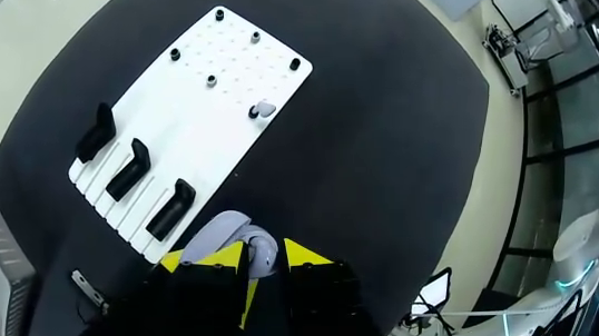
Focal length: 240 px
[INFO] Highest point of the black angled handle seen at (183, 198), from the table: 4.2 centimetres
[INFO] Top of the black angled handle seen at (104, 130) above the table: 4.0 centimetres
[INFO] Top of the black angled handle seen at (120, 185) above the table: 4.1 centimetres
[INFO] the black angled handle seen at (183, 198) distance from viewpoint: 21.0 centimetres
